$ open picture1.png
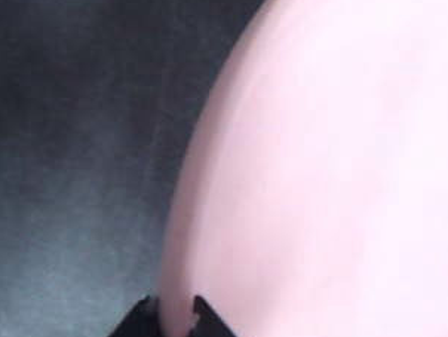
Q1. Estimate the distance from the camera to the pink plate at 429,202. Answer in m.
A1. About 0.19m.

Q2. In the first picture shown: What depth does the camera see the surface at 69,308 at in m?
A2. About 0.24m.

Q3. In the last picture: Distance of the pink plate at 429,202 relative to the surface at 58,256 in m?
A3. About 0.13m.

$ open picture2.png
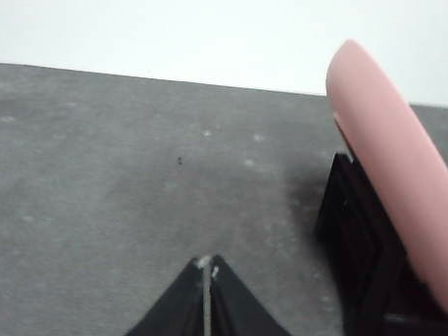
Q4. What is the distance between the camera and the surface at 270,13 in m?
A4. About 0.68m.

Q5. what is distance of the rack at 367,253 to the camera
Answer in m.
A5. About 0.28m.

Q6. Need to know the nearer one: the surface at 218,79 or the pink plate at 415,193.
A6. The pink plate at 415,193.

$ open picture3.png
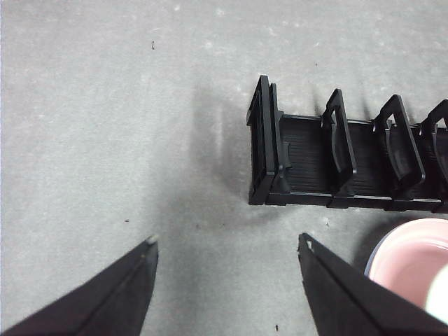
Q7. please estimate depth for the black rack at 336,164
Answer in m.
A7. About 0.35m.

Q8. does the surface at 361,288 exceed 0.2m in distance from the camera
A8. No.

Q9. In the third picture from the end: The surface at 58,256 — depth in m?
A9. About 0.24m.

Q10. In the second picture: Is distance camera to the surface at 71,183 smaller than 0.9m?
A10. Yes.

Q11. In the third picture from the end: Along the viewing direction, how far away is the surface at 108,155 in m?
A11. About 0.25m.

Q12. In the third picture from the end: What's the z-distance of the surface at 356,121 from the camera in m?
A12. About 0.17m.

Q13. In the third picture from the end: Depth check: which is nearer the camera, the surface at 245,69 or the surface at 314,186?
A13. The surface at 245,69.

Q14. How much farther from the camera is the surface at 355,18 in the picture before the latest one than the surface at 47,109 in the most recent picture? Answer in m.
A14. 0.30m.

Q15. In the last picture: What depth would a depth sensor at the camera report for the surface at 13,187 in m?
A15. About 0.33m.

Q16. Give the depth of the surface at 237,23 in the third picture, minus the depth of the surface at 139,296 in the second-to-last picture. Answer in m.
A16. 0.19m.

